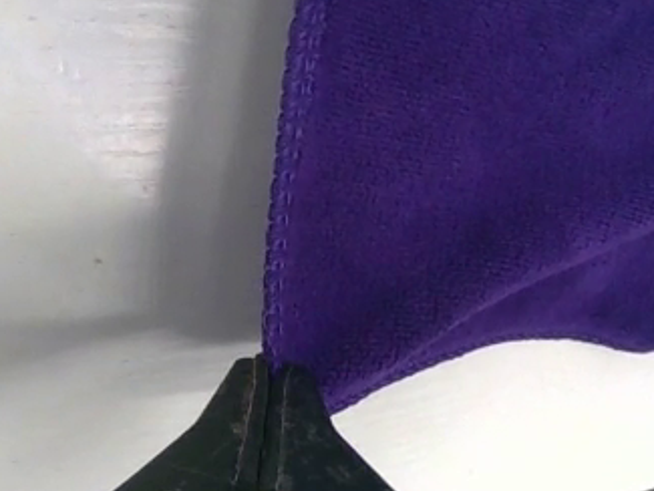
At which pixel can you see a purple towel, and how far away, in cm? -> (x=602, y=79), 17 centimetres
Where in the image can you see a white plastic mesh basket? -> not in view
